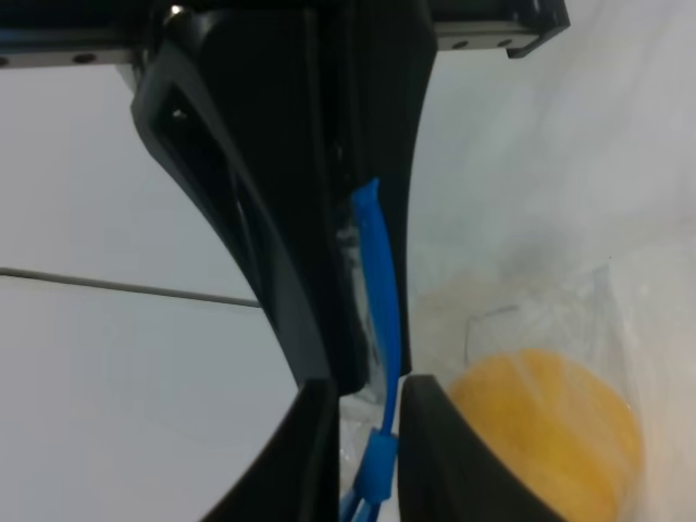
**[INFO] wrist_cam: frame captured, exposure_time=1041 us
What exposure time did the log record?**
The log recorded an exposure time of 1041 us.

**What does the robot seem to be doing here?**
Apparently handling a plastic bag's blue strip

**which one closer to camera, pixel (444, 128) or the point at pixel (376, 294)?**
point at pixel (376, 294)

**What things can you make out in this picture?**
There are black gripper parts, a blue strip, a clear plastic bag with something orange-yellow in it, and a pale surface.

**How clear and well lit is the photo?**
Rather dim and slightly blurry

